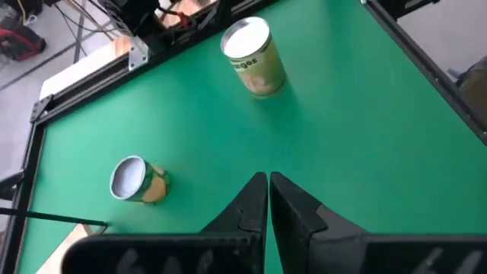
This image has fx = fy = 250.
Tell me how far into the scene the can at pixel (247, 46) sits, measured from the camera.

307 millimetres.

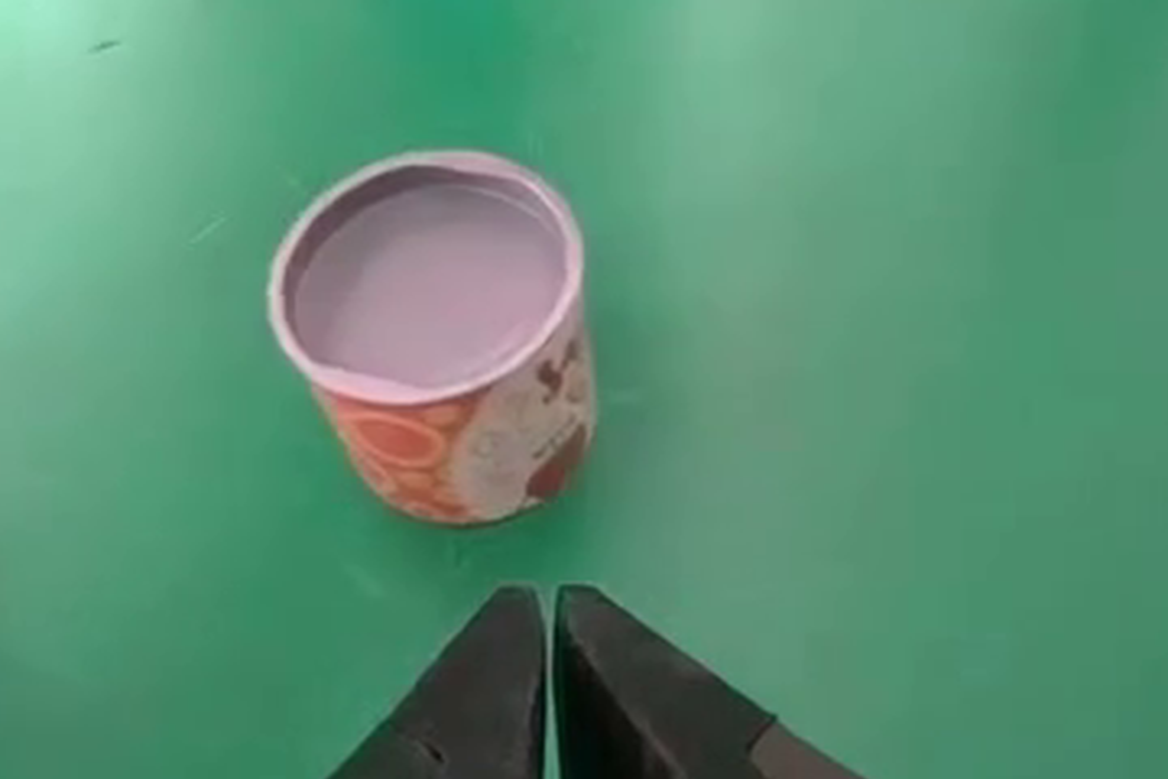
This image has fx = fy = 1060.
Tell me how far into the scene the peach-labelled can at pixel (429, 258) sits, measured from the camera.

220 millimetres.

